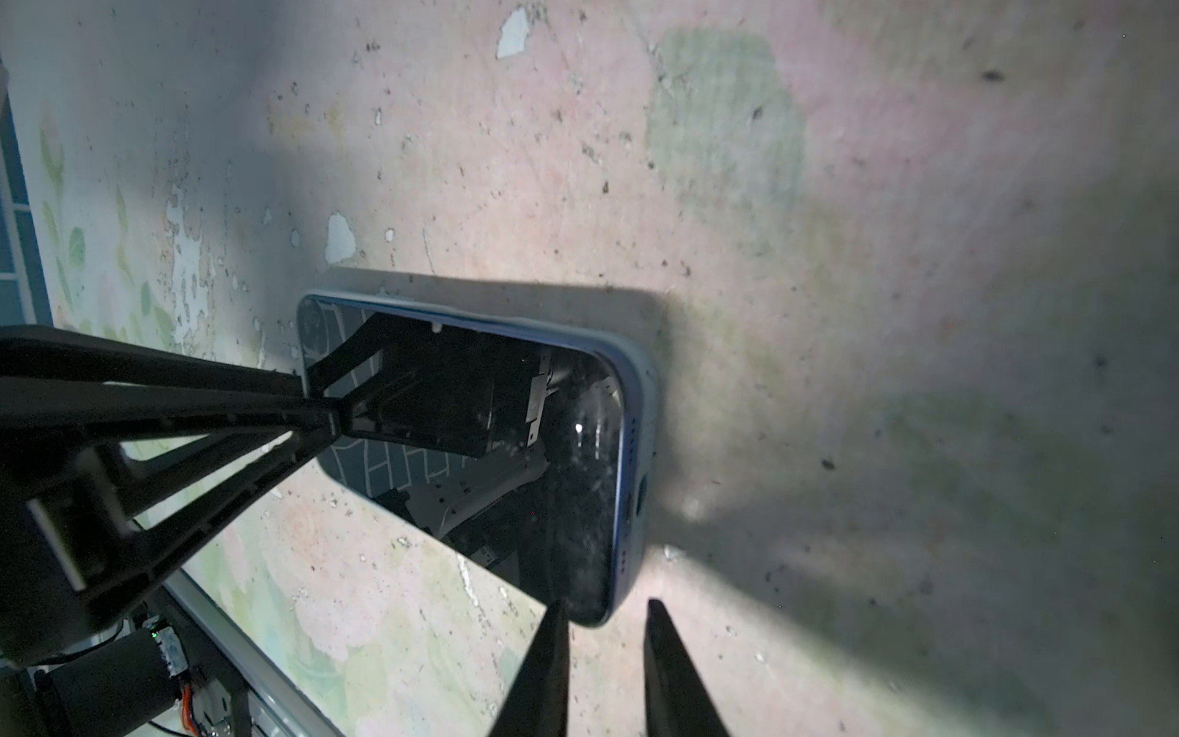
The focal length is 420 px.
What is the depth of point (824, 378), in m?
0.089
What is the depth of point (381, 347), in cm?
13.0
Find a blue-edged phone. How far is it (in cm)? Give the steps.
Position in the image: (497, 441)
Opposite edges: (450, 547), (489, 316)
Size in the image = √((489 - 450)² + (547 - 316)²) = 234 px
True size ≈ 6.8 cm
Distance = focal length × true size / size in the image = 420 × 6.8 / 234 = 12.2 cm
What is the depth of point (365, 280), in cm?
15.9
